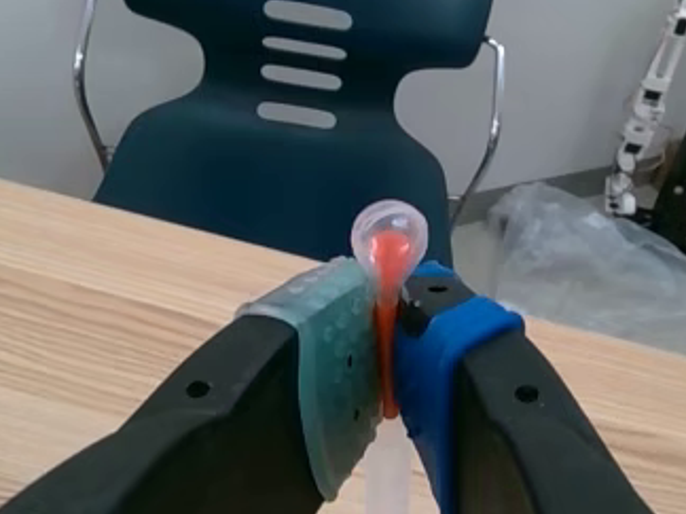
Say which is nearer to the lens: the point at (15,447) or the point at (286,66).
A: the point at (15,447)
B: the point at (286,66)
A
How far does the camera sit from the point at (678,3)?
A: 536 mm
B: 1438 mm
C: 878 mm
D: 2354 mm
B
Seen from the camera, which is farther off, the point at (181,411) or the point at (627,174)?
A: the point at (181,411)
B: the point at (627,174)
B
